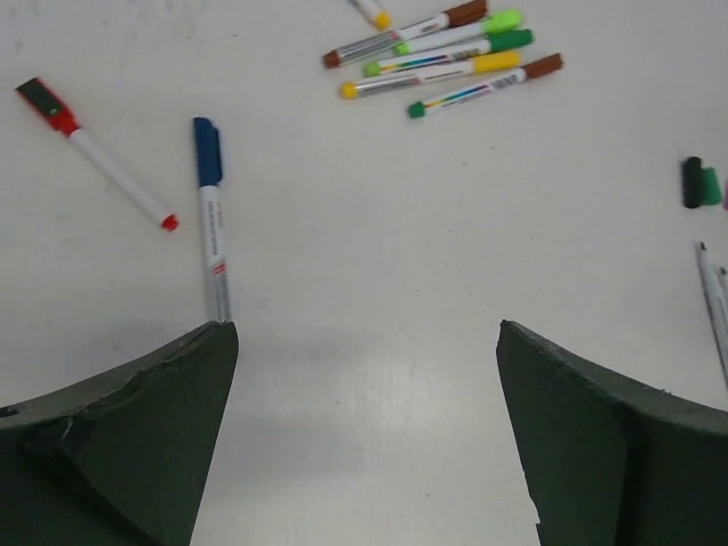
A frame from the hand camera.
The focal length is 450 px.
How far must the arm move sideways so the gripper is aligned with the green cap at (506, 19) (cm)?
Right: 10.2 cm
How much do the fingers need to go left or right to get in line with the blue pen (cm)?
Left: 9.1 cm
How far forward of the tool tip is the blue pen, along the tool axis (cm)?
14.1 cm
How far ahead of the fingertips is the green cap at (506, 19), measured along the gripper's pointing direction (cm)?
27.8 cm
